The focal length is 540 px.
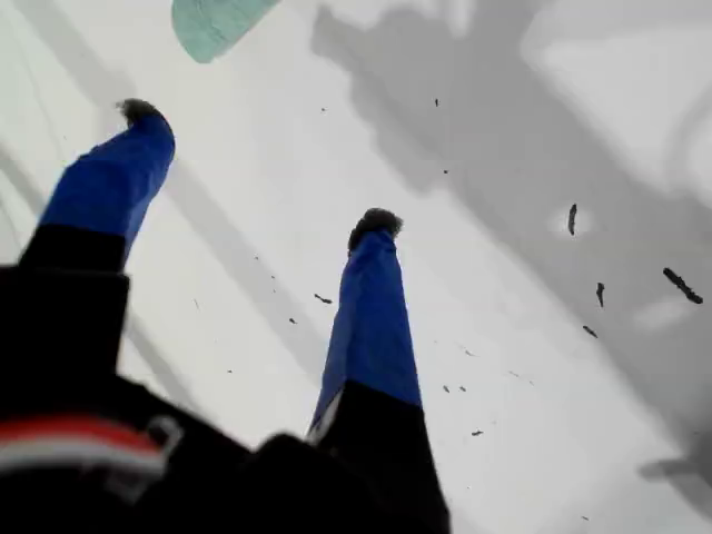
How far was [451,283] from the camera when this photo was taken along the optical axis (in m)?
0.221

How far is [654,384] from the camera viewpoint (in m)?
0.193

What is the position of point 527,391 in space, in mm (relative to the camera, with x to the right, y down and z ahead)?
(73, 51, 227)

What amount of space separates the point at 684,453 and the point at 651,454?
12 millimetres

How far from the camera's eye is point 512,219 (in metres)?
0.192

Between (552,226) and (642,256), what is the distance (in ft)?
0.093

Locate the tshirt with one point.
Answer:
(217, 22)

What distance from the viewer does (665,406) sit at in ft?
0.640

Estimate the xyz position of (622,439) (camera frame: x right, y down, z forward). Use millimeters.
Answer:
(104, 66, 212)

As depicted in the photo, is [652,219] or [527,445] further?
[527,445]

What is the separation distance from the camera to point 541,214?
0.607 feet

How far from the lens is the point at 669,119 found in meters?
0.148

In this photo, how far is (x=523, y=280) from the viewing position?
0.202 m

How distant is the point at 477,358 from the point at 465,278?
40 mm

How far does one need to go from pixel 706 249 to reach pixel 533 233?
0.166 feet

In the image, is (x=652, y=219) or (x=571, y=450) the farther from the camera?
(x=571, y=450)

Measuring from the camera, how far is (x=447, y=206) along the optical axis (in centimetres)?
20.5
